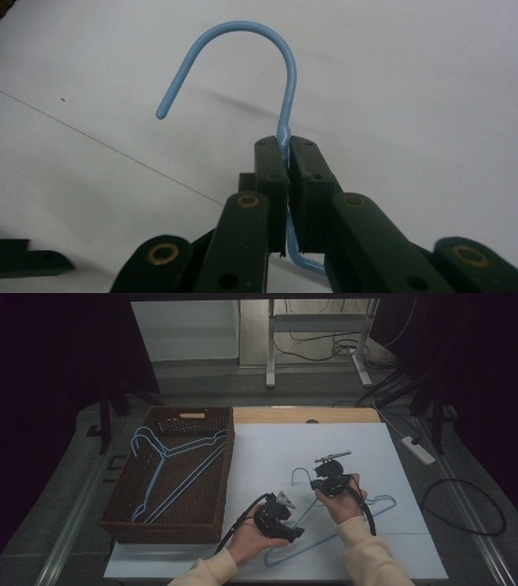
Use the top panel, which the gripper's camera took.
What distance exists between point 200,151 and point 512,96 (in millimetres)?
186

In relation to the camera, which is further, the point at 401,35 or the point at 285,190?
the point at 401,35

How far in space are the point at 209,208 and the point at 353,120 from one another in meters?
0.098

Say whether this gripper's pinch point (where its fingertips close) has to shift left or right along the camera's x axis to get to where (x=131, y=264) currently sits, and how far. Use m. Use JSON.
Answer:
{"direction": "left", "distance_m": 0.033}

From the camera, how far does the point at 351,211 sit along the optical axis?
6.4 centimetres

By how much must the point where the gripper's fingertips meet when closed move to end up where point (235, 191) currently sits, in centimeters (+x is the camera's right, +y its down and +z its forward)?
(-2.2, 2.0, 3.8)

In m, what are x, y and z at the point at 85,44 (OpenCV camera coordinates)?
(-0.122, -0.072, 0.187)

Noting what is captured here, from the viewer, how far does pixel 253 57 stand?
0.174 meters

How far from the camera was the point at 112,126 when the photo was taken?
168 millimetres

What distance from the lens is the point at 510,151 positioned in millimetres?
145

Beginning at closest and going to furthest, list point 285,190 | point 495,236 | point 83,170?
point 285,190, point 495,236, point 83,170

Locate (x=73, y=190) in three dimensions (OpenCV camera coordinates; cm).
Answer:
(-11.2, 2.6, 15.8)

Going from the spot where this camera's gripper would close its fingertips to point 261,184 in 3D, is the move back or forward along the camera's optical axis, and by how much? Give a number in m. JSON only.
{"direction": "back", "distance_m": 0.039}

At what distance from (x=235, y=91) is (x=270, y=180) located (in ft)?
0.350

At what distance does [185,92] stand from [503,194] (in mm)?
189

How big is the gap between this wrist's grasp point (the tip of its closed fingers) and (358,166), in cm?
6.1

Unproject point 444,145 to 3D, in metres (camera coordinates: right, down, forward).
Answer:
(0.106, 0.000, 0.149)

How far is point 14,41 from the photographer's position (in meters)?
0.191

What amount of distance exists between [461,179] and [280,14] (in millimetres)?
149

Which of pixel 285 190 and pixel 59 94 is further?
pixel 59 94

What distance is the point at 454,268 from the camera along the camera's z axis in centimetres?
5.1

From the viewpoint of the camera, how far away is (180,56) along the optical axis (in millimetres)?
179

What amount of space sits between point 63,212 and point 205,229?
86mm

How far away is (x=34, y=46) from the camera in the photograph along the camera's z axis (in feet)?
0.620

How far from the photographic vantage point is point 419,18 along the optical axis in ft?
0.568

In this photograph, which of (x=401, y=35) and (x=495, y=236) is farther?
(x=401, y=35)

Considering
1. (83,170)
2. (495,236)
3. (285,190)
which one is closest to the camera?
(285,190)
